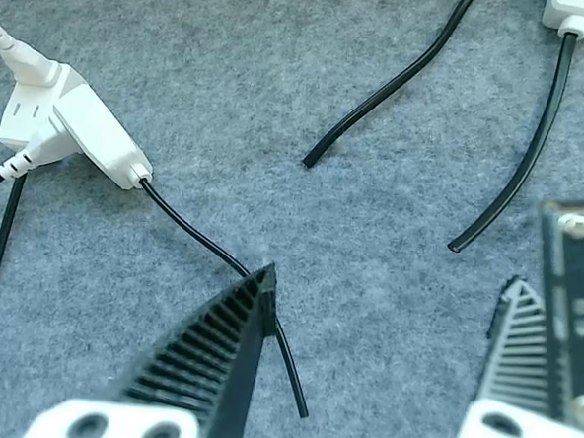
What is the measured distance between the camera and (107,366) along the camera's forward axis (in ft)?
0.650

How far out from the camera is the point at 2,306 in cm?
21.6

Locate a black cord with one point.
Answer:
[195, 232]

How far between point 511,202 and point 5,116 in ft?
0.832

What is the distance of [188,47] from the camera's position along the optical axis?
0.265 metres

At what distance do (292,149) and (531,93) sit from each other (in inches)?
4.88

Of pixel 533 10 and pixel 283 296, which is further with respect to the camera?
pixel 533 10

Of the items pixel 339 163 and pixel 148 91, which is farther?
pixel 148 91

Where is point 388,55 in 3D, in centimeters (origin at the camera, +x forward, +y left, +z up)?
(24.5, -5.3, 9.0)

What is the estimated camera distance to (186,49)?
265 mm

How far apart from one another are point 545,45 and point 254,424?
9.29 inches

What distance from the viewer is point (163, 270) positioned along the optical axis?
212 mm

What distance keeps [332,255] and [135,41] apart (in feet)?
0.595

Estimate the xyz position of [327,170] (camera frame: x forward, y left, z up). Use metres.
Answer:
(0.222, -0.018, 0.024)

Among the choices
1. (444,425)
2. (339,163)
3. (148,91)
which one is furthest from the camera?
(148,91)

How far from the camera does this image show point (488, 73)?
232 mm

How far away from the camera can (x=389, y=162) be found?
0.220 meters

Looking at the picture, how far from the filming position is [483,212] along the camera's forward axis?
0.200m
